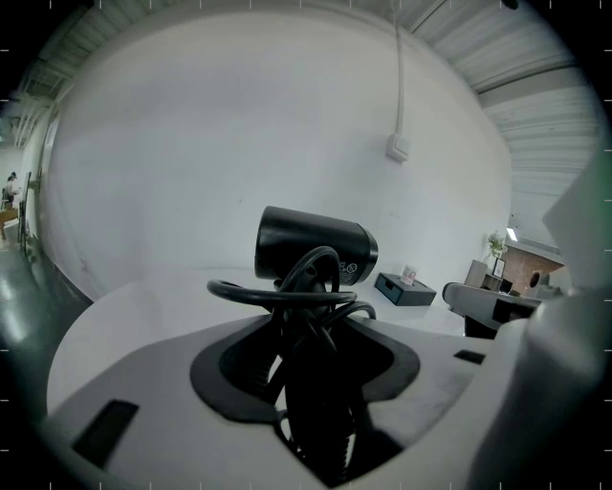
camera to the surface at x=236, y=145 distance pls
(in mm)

388

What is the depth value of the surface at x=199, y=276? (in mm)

410

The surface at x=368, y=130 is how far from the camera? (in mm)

433

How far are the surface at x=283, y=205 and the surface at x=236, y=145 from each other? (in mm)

258

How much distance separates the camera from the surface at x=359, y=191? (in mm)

488

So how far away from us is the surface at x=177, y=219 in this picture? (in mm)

414

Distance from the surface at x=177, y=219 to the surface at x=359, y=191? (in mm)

667

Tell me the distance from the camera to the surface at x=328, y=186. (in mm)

469

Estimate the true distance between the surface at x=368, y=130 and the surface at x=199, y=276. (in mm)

791

